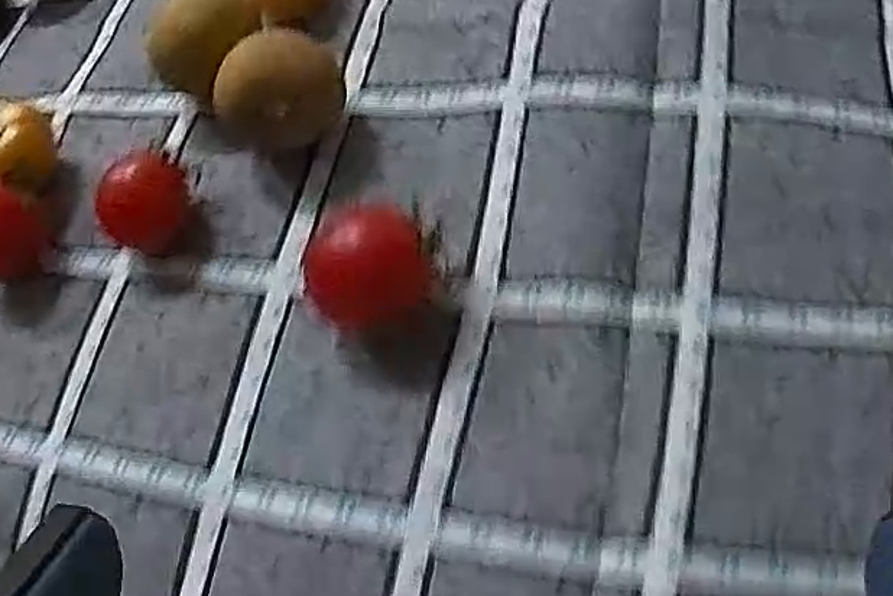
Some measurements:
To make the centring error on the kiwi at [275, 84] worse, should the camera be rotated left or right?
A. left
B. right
B
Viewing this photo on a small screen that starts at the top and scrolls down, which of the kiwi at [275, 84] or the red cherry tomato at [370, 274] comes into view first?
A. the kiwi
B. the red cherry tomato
A
